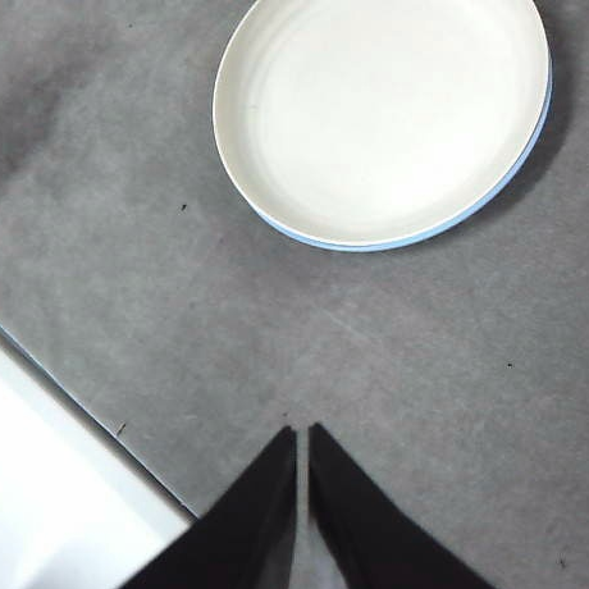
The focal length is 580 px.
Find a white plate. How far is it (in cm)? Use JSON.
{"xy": [373, 121], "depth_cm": 37.1}
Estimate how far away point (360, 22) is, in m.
0.39
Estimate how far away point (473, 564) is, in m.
0.29
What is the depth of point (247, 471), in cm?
9.9
